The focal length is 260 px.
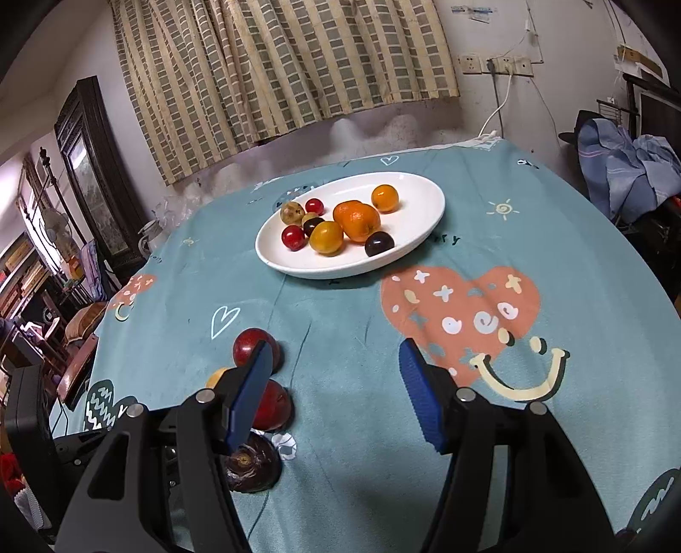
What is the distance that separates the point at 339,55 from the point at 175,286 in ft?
2.97

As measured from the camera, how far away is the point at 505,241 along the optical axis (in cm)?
23.5

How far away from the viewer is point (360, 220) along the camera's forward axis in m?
0.29

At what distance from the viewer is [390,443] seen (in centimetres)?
13.7

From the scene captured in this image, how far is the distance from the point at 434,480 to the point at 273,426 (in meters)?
0.11

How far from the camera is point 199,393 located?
0.237ft

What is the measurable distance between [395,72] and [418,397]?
3.069 feet

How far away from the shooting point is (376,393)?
16.8 centimetres

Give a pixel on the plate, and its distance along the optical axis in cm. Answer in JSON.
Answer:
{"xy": [421, 200], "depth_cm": 33.2}

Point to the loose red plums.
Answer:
(248, 343)

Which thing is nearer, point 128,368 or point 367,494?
point 367,494

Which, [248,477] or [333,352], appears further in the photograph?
[333,352]

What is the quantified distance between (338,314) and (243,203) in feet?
1.56

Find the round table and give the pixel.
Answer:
(574,238)

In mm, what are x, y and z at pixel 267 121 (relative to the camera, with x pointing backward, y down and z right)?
(-843, -593, -264)

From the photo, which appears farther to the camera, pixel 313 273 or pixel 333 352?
pixel 313 273

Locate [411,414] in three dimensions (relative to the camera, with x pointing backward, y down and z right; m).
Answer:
(-0.149, 0.088, 0.048)

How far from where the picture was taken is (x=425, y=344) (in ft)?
0.61

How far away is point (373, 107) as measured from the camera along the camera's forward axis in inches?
32.10

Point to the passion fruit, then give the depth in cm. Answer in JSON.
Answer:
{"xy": [250, 466], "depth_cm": 13.2}

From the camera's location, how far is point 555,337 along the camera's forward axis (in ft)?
0.46
